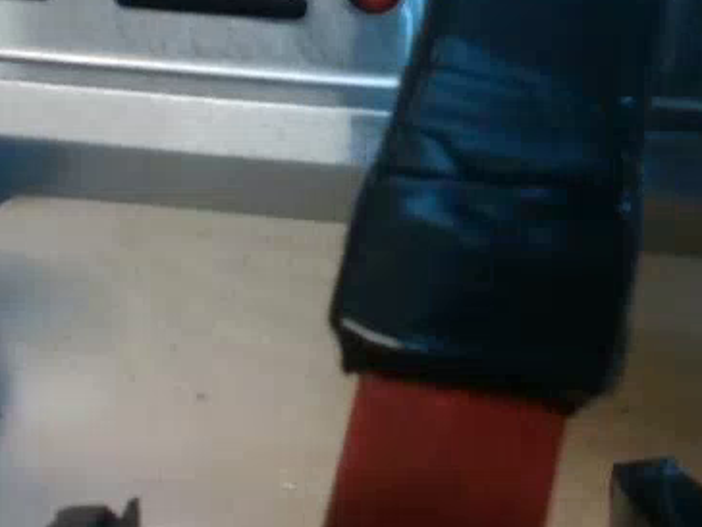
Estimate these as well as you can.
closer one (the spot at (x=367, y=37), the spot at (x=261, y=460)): The spot at (x=367, y=37)
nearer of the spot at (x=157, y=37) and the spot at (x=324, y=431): The spot at (x=157, y=37)
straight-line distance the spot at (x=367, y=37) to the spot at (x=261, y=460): 4.0 inches
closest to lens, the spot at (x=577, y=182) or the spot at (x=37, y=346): The spot at (x=577, y=182)
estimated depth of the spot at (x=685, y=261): 10.3 inches
